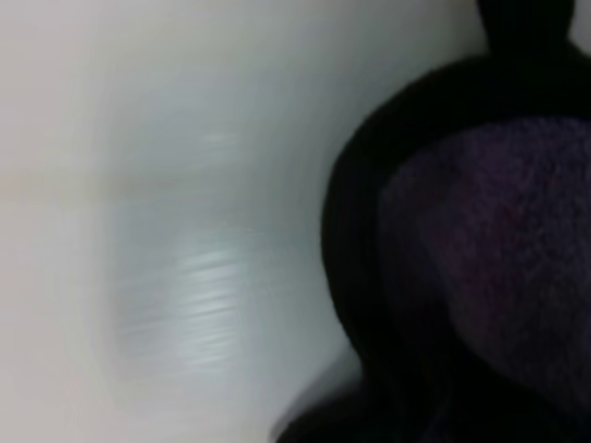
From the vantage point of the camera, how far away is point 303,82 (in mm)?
101

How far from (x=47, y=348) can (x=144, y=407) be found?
2.4 cm

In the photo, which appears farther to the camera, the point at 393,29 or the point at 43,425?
the point at 43,425

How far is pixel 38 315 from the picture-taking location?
0.11 m

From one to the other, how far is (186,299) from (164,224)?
1.6cm

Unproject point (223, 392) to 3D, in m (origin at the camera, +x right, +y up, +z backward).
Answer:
(-0.015, -0.036, -0.122)

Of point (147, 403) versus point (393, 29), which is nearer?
point (393, 29)

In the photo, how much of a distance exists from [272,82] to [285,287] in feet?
0.13

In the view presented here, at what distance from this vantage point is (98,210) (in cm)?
10.5

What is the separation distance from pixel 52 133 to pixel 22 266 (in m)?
0.03

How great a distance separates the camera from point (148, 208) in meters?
0.10

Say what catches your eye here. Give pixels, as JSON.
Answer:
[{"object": "fluffy purple cloth", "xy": [504, 267]}]

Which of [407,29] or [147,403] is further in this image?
[147,403]

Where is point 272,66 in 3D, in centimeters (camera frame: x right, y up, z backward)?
(-0.3, 2.8, -9.9)

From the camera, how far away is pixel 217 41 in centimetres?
9.8

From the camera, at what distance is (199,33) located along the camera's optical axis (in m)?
0.10

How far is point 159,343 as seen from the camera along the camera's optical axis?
0.12 metres

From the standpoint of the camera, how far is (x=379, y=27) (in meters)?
0.10
